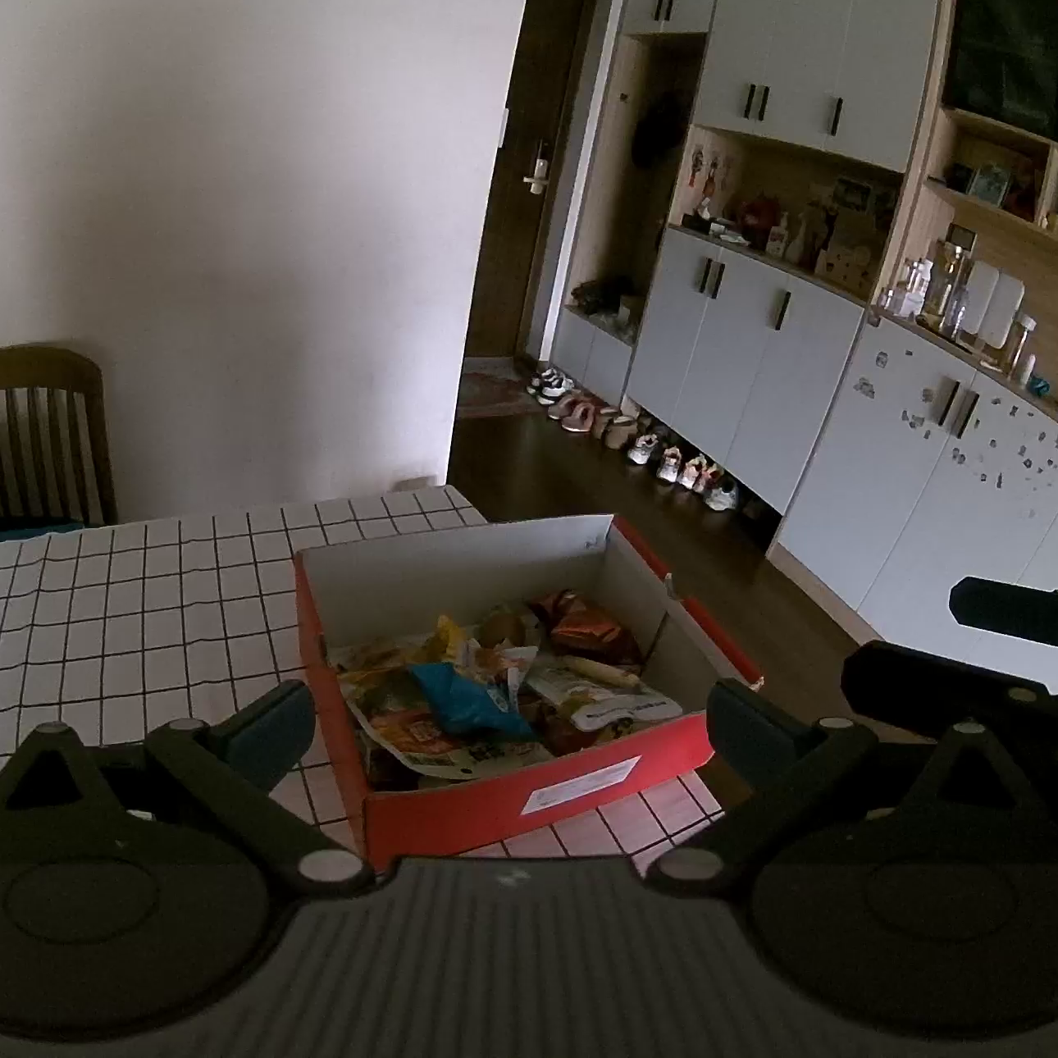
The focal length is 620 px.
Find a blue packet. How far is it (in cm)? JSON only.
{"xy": [461, 704], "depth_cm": 37.8}
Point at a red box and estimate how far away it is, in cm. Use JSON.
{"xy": [356, 593], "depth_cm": 46.3}
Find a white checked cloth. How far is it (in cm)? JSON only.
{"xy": [119, 630], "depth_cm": 44.9}
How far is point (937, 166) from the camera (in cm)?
126.6
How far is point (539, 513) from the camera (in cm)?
210.2
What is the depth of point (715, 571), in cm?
200.4
